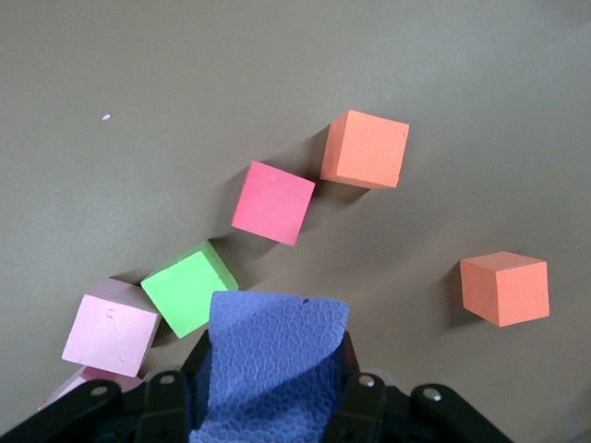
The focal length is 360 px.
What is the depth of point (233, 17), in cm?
35.2
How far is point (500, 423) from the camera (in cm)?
45.0
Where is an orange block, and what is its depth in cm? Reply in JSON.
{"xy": [503, 283], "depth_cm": 36.0}
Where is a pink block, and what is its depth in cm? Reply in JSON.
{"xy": [273, 202], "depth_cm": 31.7}
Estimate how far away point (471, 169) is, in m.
0.41
